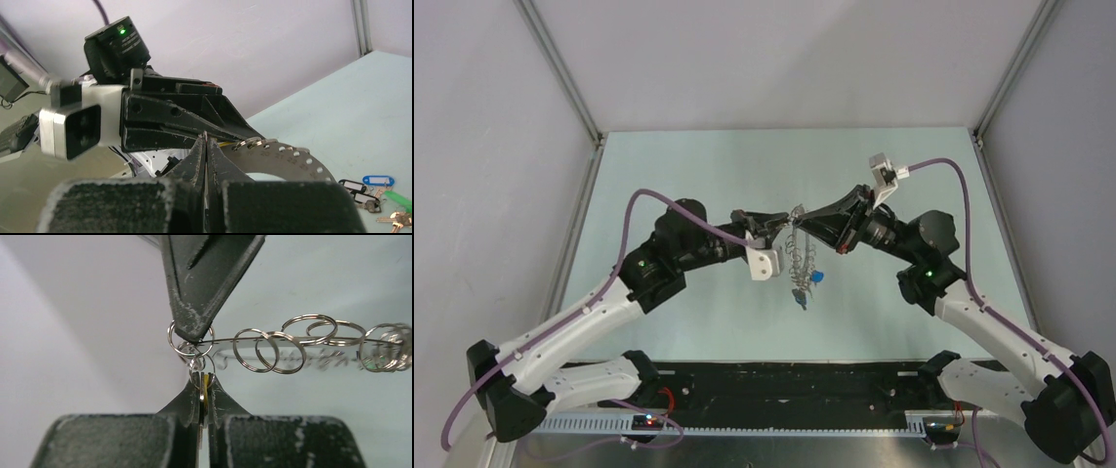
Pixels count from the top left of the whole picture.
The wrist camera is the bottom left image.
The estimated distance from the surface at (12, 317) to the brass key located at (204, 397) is 62.8 cm.
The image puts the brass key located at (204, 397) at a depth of 9.9 cm.
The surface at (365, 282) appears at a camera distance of 39.0 cm.
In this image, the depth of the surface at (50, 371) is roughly 53.0 cm.
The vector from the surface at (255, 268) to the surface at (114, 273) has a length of 45.8 cm.
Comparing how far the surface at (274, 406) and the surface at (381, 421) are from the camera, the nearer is the surface at (381, 421).
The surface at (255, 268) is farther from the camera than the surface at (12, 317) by 15.3 cm.
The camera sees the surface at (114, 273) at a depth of 68.6 cm.
